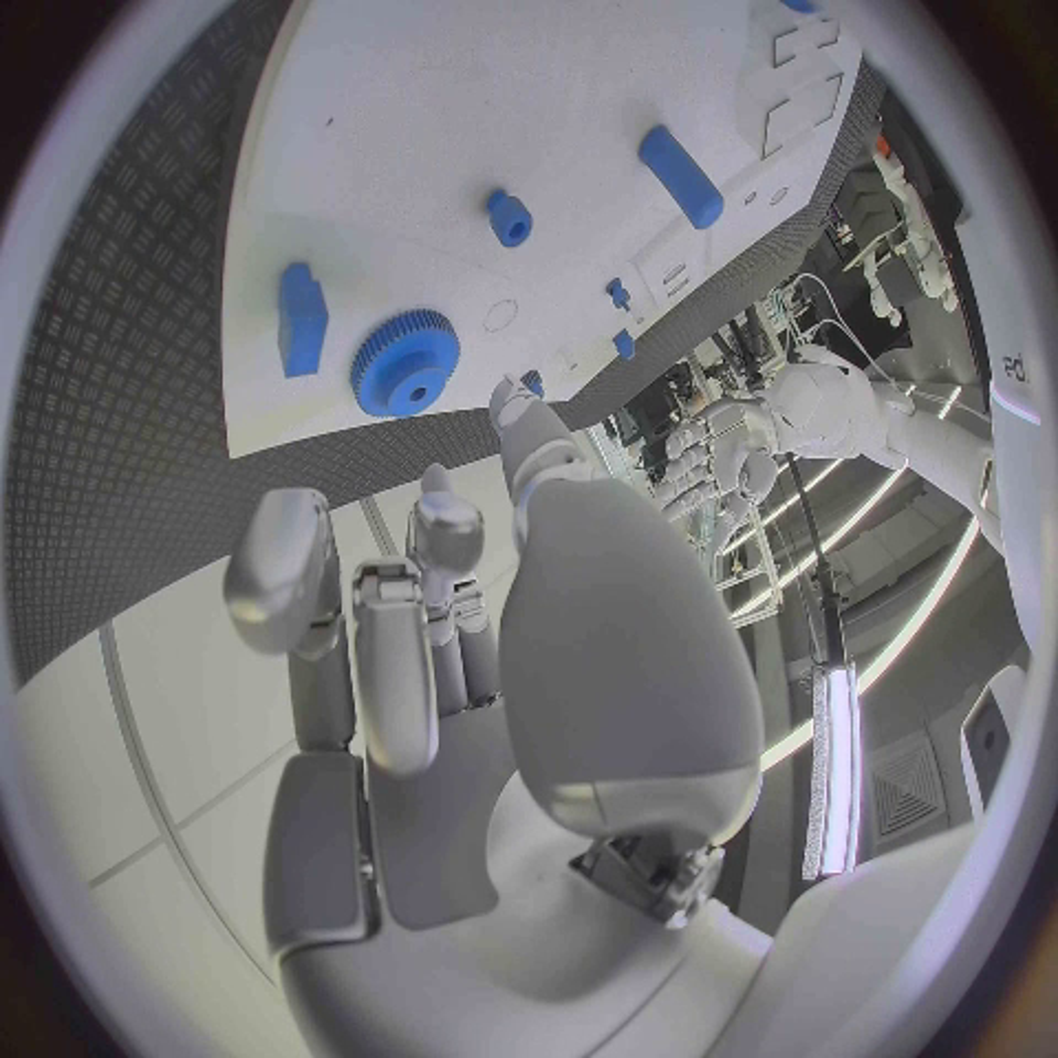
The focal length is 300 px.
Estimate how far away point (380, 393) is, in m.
0.14
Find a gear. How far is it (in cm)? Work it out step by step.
Location: (404, 364)
Endpoints: (362, 408), (448, 323)
Size in pixels = sqrt((448 - 362)^2 + (408 - 323)^2) = 121 px
Real size: about 5.7 cm
Depth = focal length * real size / size in pixels = 300 * 5.7 / 121 = 14.1 cm
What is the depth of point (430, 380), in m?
0.14
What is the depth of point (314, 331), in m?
0.07
